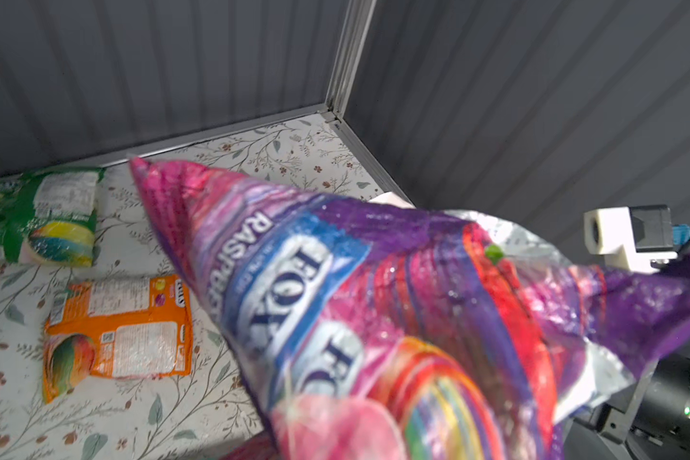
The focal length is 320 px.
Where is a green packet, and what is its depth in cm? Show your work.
Location: (40, 217)
Opposite edges: (28, 262), (35, 173)
Span in pixels = sqrt((35 - 28)^2 + (262 - 173)^2) = 89 px
Real span: about 11.3 cm
Distance from the camera = focal length * real span / span in pixels = 320 * 11.3 / 89 = 40.6 cm
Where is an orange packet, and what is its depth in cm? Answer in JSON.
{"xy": [119, 333], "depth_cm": 38.6}
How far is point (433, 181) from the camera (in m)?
0.707
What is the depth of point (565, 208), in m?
0.528
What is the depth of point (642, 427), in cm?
21.0
